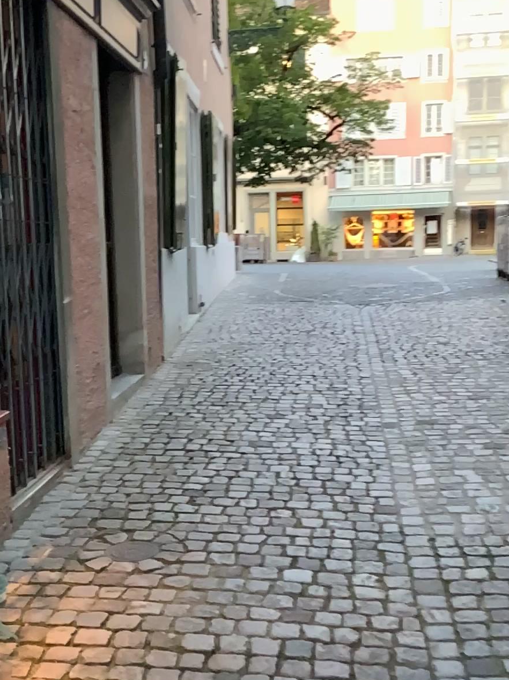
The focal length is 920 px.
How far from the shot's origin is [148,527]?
3.55 meters

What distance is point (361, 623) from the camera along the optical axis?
2770 millimetres

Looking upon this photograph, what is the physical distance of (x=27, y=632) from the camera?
2.67 metres

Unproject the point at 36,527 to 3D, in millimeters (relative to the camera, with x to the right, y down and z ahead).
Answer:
(-834, 718, 3507)

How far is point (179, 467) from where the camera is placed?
435 centimetres

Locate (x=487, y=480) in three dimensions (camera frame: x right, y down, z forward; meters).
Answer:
(1.02, 0.61, 4.04)

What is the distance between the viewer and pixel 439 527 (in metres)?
3.52

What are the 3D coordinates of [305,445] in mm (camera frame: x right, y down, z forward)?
(259, 537, 4703)

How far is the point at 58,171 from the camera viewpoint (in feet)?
13.7

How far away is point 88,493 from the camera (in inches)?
155

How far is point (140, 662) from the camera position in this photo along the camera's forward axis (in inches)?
99.4

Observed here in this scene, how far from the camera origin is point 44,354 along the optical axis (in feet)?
13.5
